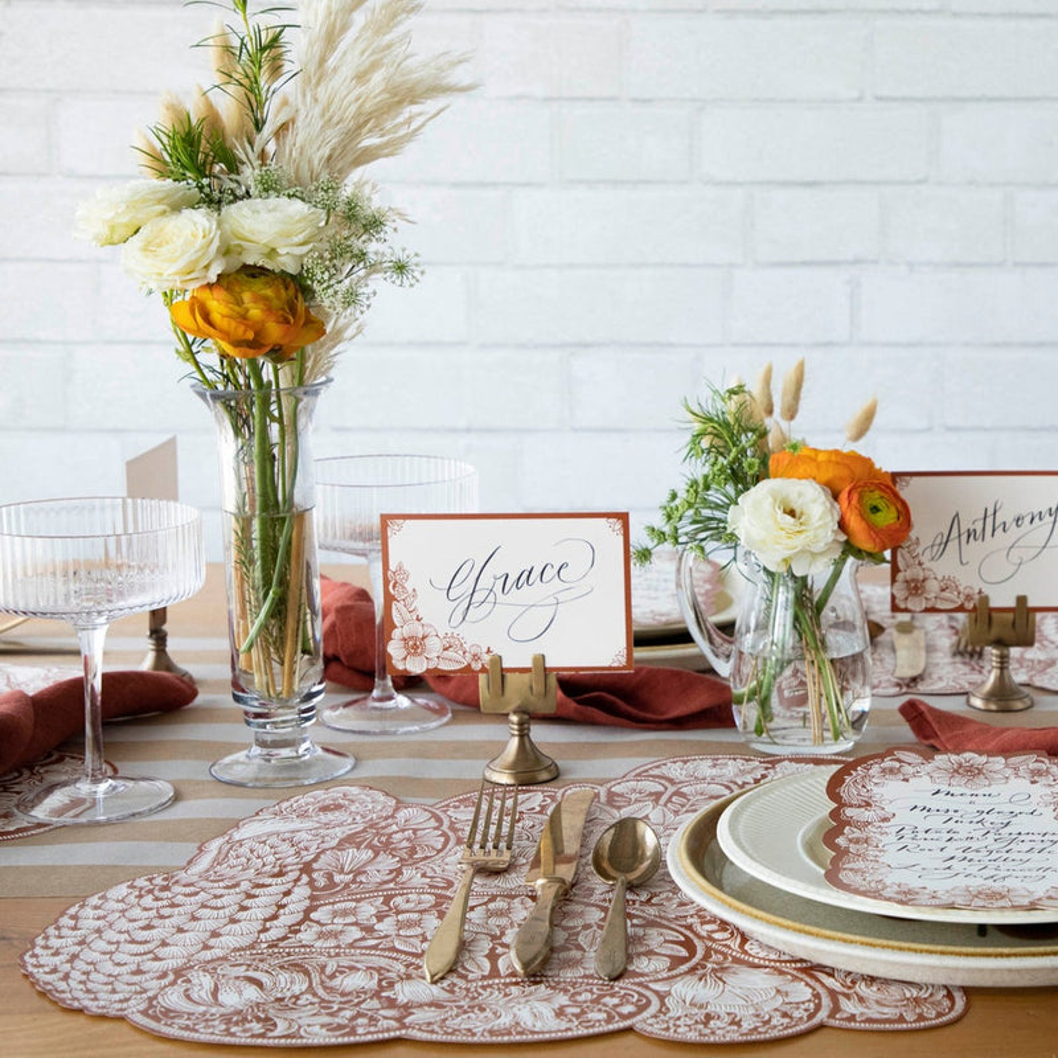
<question>In the real world, how wide is the flower arrangement seen at column 782, row 534 (centimeters)? Answer in a sentence.</question>
<answer>I'd estimate 13.3 centimeters.</answer>
<question>Now find how far the flower arrangement seen at column 782, row 534 is from the clear stemmed glass seen at column 364, row 540. (in centimeters) Tell me briefly.</question>
<answer>Around 26.3 centimeters.</answer>
<question>whats closer to the camera the flower arrangement seen at column 782, row 534 or the rust lace placemat seen at column 373, row 922
Tell me briefly.</question>
<answer>The rust lace placemat, I think.</answer>
